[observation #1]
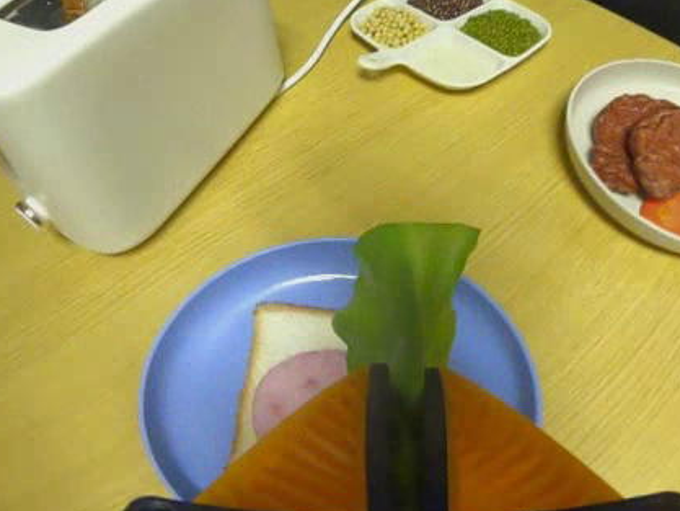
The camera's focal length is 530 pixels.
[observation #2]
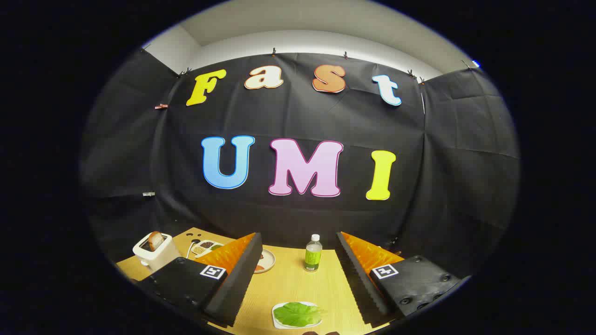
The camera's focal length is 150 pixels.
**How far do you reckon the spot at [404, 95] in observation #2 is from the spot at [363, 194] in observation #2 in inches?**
Approx. 31.7 inches.

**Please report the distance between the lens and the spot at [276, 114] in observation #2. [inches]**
Approx. 28.2 inches.

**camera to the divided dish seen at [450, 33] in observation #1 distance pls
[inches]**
Approx. 16.6 inches.

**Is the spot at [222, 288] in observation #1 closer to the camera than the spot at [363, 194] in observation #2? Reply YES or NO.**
YES.

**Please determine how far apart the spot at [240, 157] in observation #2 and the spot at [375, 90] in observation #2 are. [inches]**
Approx. 35.2 inches.

